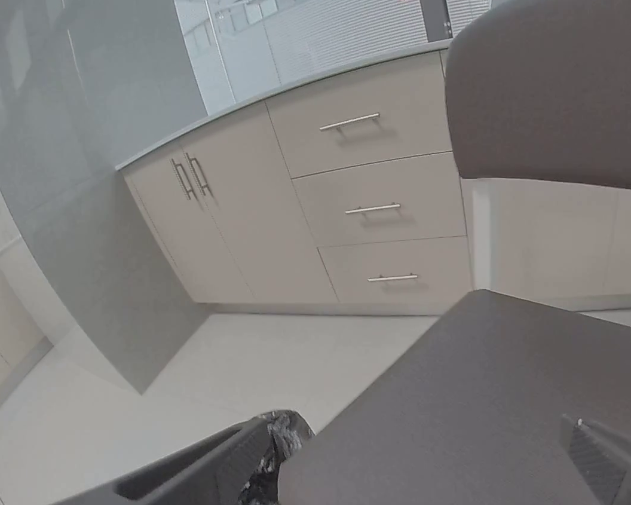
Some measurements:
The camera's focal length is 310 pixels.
Query: What's the distance to the point at (x=293, y=436) from the camera position? Answer in inches.
Result: 20.3 in
Query: How far does the point at (x=397, y=288) lie from the point of view of this shot? Answer in inches.
Result: 35.9 in
Query: Of the point at (x=477, y=308) and the point at (x=154, y=269), is the latter farther from the camera? Write 1 for yes and 0 for no.
Result: 1
